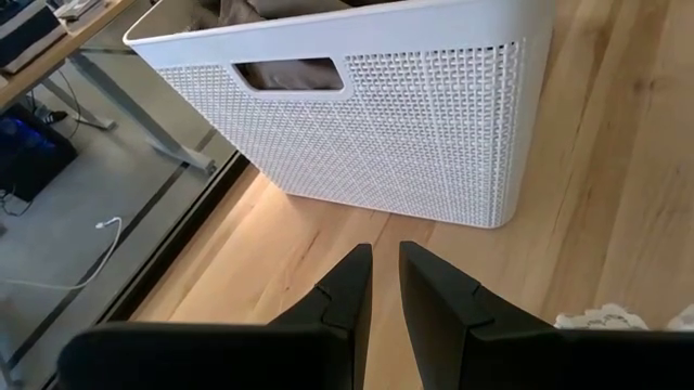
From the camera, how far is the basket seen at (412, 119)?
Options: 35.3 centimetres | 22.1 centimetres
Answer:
22.1 centimetres
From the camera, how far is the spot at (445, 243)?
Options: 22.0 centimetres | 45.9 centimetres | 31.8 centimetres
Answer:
31.8 centimetres
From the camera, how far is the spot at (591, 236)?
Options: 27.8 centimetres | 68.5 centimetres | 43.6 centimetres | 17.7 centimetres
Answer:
27.8 centimetres
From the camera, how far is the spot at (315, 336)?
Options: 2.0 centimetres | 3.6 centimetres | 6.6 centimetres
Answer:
3.6 centimetres
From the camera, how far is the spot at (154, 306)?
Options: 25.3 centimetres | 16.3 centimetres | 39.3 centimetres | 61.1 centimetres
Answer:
39.3 centimetres
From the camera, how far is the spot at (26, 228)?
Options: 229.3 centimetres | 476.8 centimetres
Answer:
229.3 centimetres
